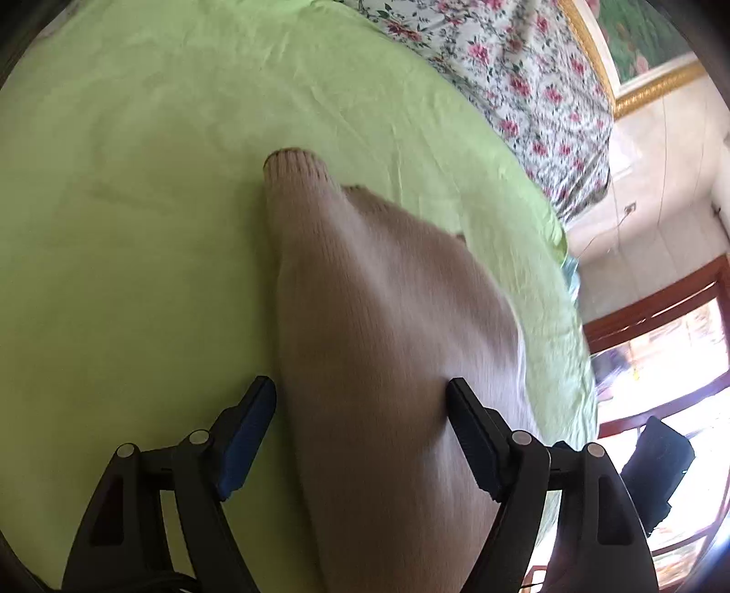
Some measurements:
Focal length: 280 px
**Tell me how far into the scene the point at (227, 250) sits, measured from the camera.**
Approx. 13.3 centimeters.

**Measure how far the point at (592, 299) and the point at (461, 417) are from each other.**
Approx. 241.7 centimeters.

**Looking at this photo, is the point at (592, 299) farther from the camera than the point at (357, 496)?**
Yes.

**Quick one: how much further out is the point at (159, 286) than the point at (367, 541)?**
Approx. 2.4 centimeters.

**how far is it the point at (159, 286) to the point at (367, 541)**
Approx. 14.1 centimeters.

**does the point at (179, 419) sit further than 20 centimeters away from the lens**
No.

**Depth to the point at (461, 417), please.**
Approx. 9.8 centimeters.

